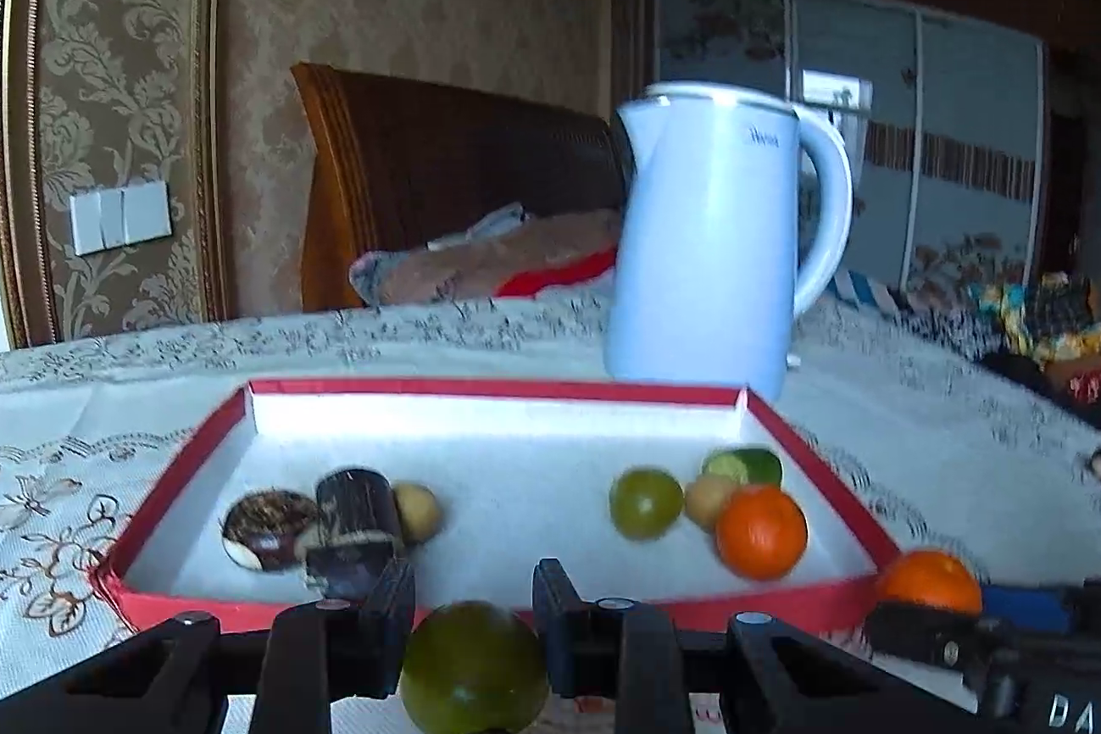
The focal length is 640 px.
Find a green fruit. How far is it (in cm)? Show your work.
Pixel: (646, 495)
Edges: (646, 468), (646, 539)
Apparent size = 539 - 468 = 71 px
Actual size: about 3.2 cm
Distance = focal length * actual size / apparent size = 640 * 3.2 / 71 = 28.8 cm
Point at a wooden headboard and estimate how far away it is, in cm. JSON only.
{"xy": [415, 162], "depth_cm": 133.9}
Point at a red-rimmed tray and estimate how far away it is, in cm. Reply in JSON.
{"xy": [523, 464], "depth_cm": 34.9}
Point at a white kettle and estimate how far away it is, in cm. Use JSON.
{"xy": [712, 292], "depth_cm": 42.2}
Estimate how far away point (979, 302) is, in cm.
109.4
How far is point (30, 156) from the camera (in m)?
0.659
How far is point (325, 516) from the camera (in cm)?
24.7
